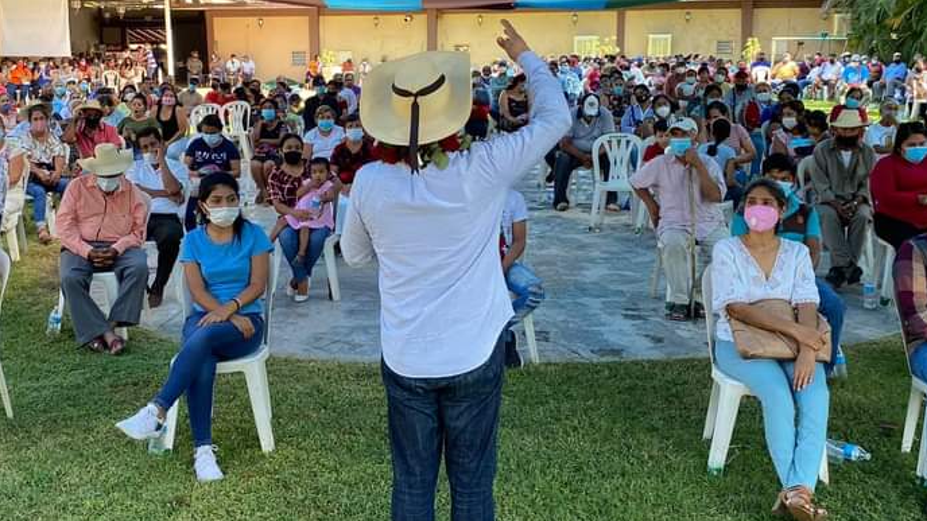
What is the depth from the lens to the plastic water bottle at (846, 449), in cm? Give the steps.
Edge pixels: (826, 448), (871, 457)
Actual size across the line of sight ~ 19.7 cm
Size in pixels = sqrt((871 - 826)**2 + (457 - 448)**2) = 46 px
Focal length ~ 960 px
Distance from the camera = focal length * actual size / size in pixels = 960 * 19.7 / 46 = 411.1 cm
